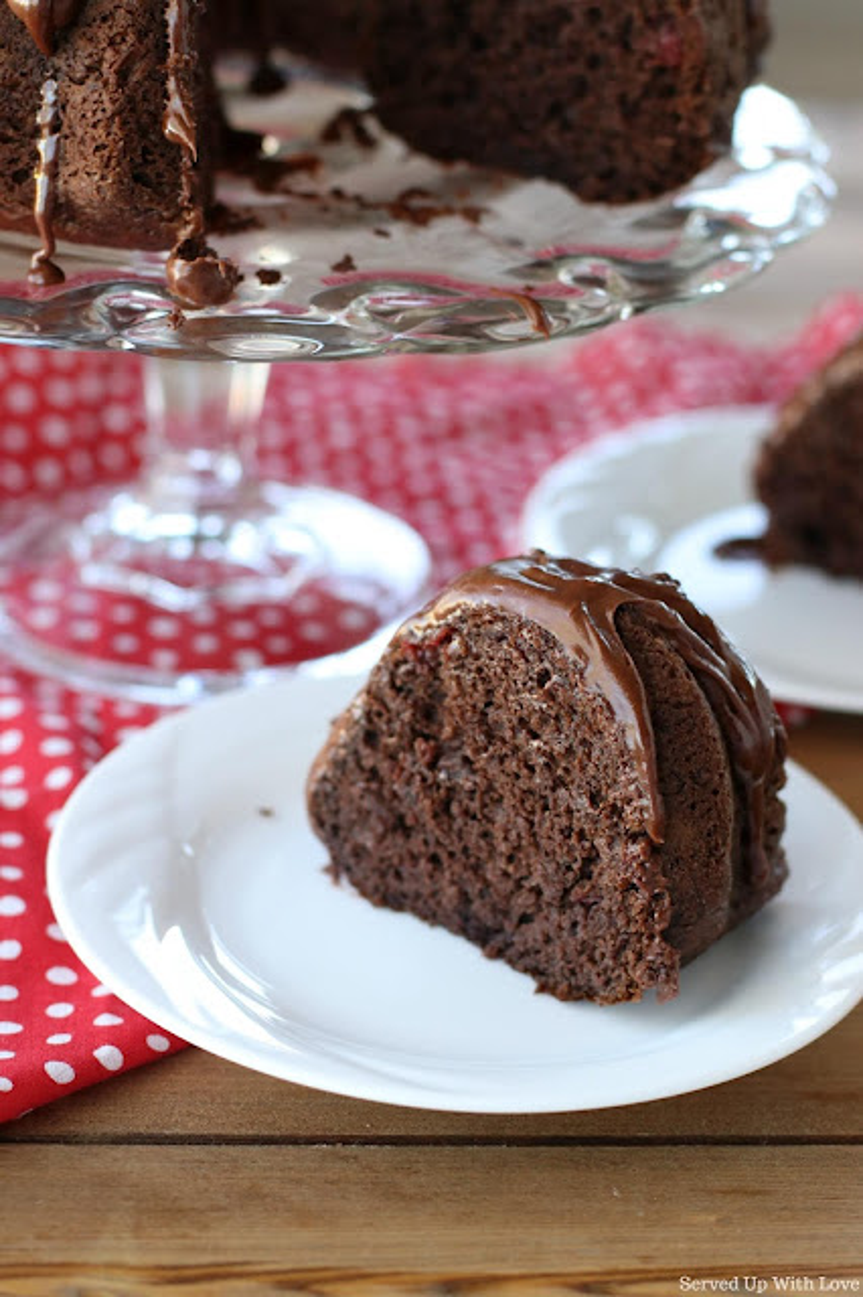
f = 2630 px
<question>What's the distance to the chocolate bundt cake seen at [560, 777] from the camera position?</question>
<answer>22 inches</answer>
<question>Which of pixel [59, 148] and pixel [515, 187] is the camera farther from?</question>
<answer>Pixel [515, 187]</answer>
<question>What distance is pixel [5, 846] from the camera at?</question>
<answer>25 inches</answer>
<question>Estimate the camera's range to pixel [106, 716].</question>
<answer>28 inches</answer>
